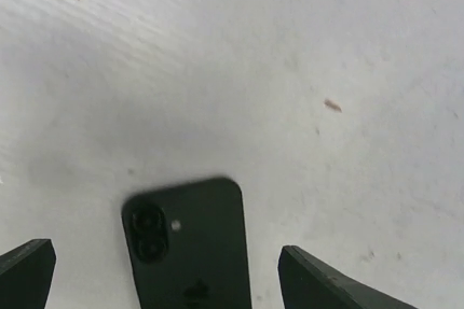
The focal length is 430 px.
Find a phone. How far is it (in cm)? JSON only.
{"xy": [185, 230], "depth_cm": 25.0}
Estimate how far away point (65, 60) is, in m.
0.207
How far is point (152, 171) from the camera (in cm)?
23.8
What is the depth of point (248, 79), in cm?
23.1
